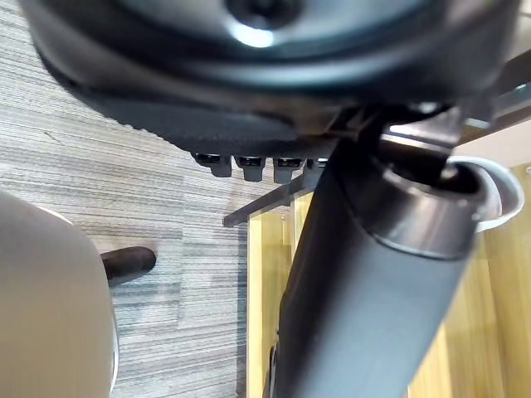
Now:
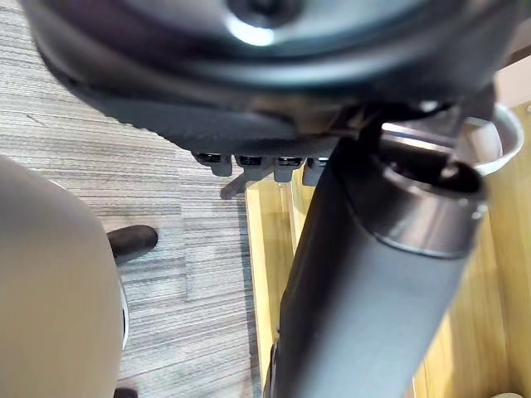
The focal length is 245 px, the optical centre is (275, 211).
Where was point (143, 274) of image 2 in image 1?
[136, 297]
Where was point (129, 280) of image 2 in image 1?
[120, 303]
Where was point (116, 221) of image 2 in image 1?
[116, 242]
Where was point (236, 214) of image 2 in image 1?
[237, 242]
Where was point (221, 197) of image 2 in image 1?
[224, 225]
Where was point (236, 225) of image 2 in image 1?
[235, 253]
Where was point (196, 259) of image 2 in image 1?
[191, 286]
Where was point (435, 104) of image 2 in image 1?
on the gripper
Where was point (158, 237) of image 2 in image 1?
[155, 260]
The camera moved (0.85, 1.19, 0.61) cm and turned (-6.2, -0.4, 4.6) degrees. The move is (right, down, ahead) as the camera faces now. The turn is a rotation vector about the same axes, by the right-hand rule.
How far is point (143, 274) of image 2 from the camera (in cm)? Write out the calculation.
Match in image 1: (136, 297)
Lens distortion: small
Without the rotation = (136, 297) rotated by (6.2, 0.4, -4.6) degrees = (149, 278)
Disparity in x = 149 - 143 = 6 px, too small to triangulate
Depth by eye ≈ 50.2 cm
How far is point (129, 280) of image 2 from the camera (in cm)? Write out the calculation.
Match in image 1: (120, 303)
Lens distortion: small
Without the rotation = (120, 303) rotated by (6.2, 0.4, -4.6) degrees = (134, 285)
Disparity in x = 134 - 129 = 5 px, too small to triangulate
Depth by eye ≈ 48.8 cm
